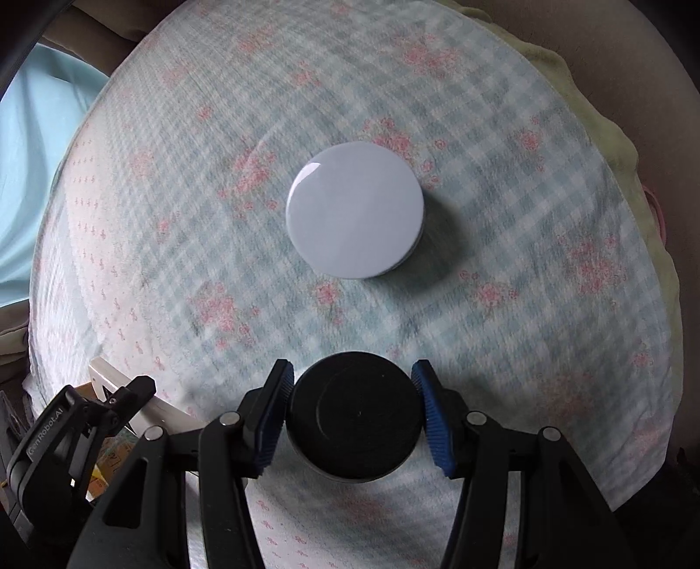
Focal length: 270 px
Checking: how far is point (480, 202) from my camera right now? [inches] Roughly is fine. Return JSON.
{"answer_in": 5}
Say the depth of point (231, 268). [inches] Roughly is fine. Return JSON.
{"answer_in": 7}
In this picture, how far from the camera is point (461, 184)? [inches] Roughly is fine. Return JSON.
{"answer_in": 5}
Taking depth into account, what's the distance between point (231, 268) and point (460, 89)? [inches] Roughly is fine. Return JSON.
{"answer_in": 8}
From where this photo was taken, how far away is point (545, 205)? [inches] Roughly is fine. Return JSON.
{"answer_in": 5}
